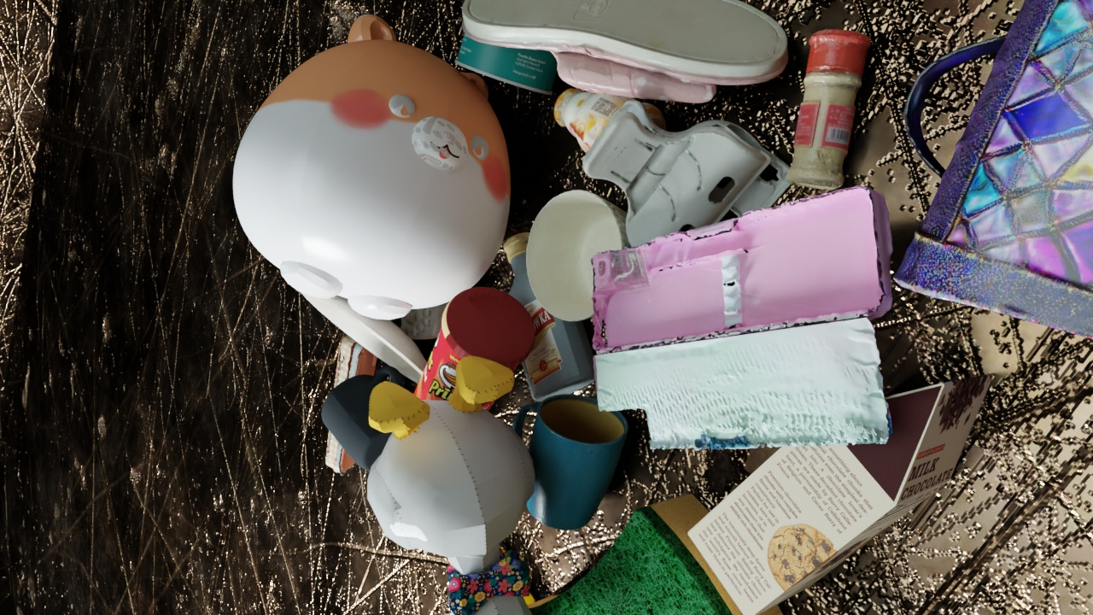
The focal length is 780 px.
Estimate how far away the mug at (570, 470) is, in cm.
72.5
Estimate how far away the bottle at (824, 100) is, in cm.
56.5
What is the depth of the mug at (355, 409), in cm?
93.8
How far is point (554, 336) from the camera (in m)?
0.743
